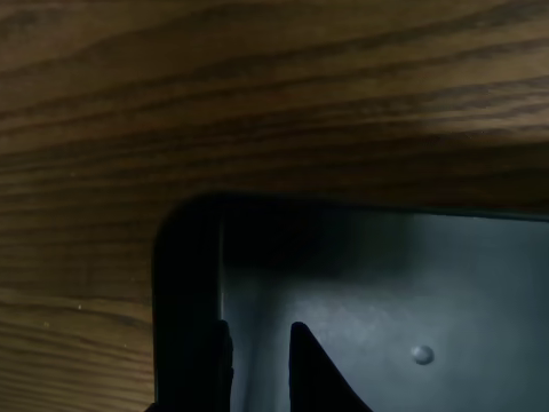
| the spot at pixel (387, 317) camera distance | 14 cm |
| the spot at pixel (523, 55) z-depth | 13 cm |
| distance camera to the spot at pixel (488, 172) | 14 cm |
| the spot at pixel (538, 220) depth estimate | 14 cm |
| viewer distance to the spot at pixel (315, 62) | 14 cm |
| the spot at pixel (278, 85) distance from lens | 14 cm |
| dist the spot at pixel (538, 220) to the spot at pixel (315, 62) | 10 cm |
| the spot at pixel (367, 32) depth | 14 cm |
